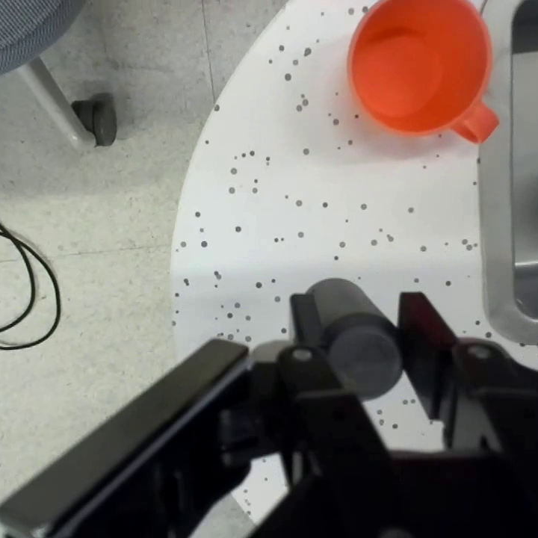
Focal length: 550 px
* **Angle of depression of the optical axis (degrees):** 77
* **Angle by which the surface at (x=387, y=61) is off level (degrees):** 1
